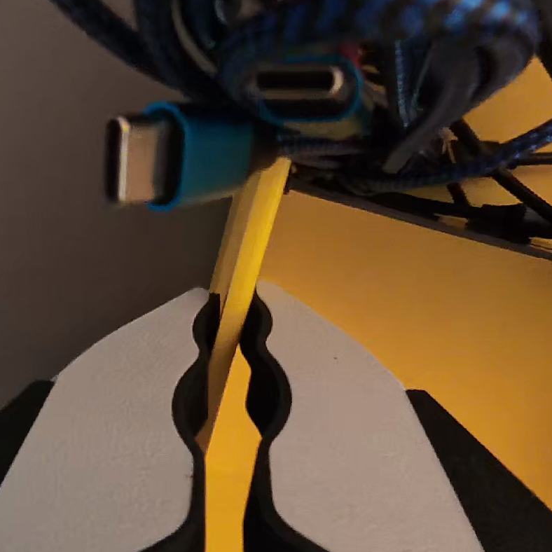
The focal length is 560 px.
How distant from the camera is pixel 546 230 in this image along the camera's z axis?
0.197 m

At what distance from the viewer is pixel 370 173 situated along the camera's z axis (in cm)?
13.5

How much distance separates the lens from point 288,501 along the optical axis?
72 mm

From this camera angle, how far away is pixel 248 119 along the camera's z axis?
0.307 ft

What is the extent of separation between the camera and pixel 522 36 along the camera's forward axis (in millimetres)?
76

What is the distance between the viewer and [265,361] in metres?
0.100

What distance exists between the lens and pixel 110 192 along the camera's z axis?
0.256 feet

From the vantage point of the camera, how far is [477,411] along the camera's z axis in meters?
0.241

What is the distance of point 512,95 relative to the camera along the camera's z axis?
0.675 ft
